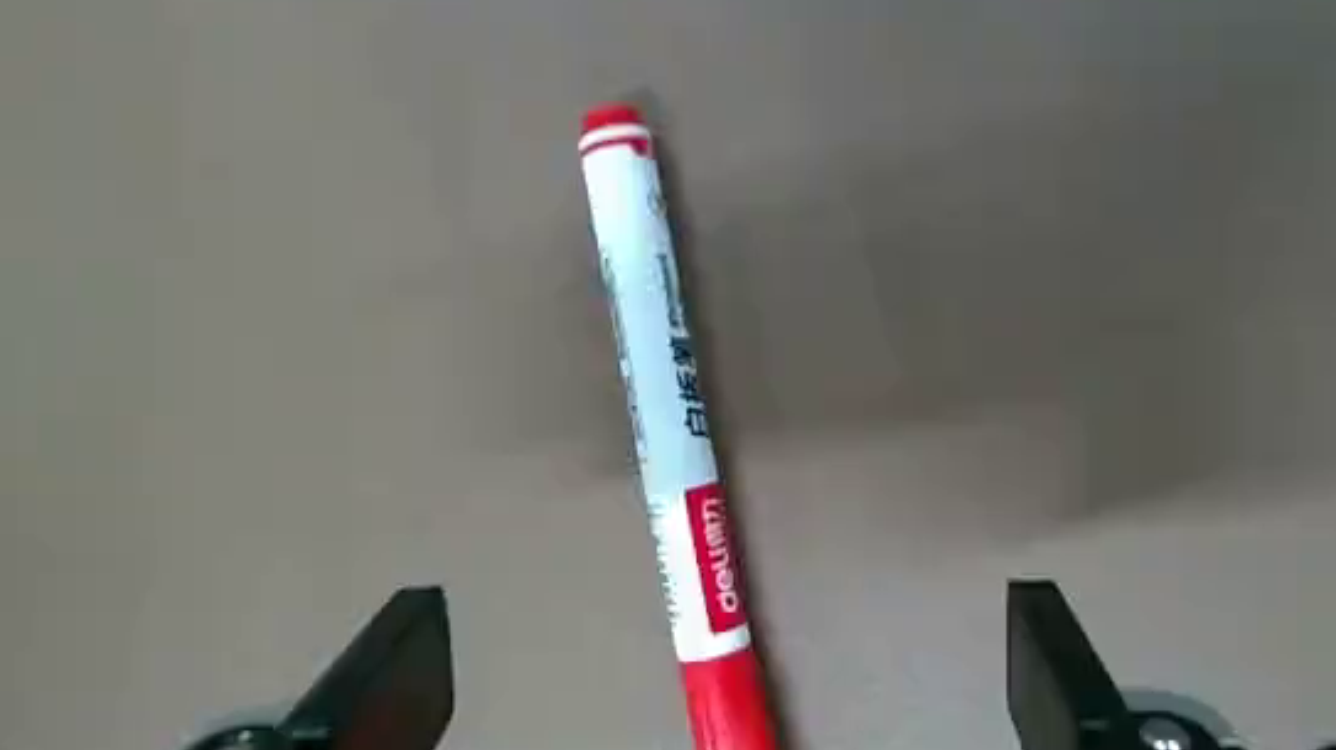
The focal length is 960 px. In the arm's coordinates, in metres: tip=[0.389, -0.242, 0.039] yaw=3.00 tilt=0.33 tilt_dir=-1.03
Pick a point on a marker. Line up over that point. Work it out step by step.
Marker: pixel (668, 456)
Spot straight below the gripper: (786, 557)
Offset right in the picture ≈ -0.022 m
Offset up in the picture ≈ 0.021 m
Picture right, in the arm's axes = (cos(yaw), sin(yaw)) = (cos(3.00), sin(3.00)) = (-0.990, 0.141)
Picture up, in the arm's axes = (-sin(yaw), cos(yaw)) = (-0.141, -0.990)
Move = offset right × picture right + offset up × picture up = -0.022 × (-0.990, 0.141) + 0.021 × (-0.141, -0.990) = (0.019, -0.024) m
New position = tip + move = (0.389, -0.242) + (0.019, -0.024) = (0.408, -0.266) m
Distance to move = √(0.019² + (-0.024)²) = 0.031 m
Lined up before the move (within 0.02 m)? 0.031 ≥ 0.02, so no
